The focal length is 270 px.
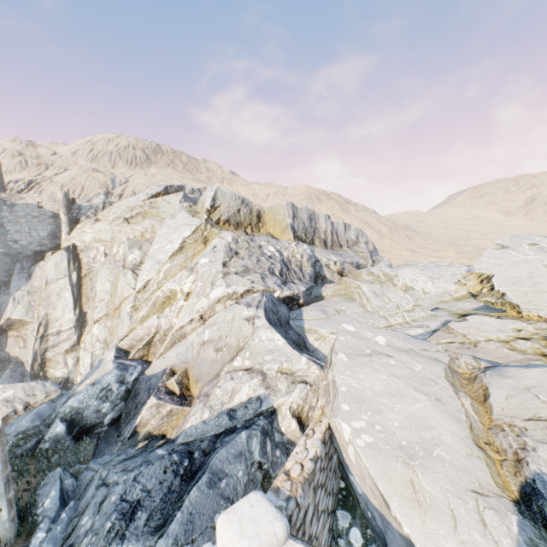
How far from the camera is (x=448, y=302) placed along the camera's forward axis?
35.5 ft

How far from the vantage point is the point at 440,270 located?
14.1 m

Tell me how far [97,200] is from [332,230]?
27.9 meters

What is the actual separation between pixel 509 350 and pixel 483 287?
432 centimetres

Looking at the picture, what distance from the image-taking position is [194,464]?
19.9 ft

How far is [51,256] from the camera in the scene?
28.3 metres

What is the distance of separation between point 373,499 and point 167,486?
4.02 meters

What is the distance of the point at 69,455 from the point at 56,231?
95.2ft

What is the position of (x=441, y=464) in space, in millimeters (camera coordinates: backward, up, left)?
(-4266, -2979, -2619)

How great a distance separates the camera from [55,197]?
2981 cm

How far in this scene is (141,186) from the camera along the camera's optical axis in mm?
64438

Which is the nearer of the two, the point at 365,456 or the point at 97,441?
the point at 365,456

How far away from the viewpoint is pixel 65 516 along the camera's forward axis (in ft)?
21.0

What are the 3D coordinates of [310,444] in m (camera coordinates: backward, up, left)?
(-5.02, -3.13, -0.68)

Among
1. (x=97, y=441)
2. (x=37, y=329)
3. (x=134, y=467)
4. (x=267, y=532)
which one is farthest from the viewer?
(x=37, y=329)

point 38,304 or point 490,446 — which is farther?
point 38,304

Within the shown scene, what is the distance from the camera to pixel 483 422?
4.93m

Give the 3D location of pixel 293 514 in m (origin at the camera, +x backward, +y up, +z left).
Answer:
(-3.69, -3.25, -0.27)

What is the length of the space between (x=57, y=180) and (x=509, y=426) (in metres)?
83.0

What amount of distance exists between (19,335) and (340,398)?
33.7 metres

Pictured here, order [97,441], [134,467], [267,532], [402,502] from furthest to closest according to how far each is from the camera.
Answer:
1. [97,441]
2. [134,467]
3. [402,502]
4. [267,532]

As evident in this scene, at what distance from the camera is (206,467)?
5.57 meters
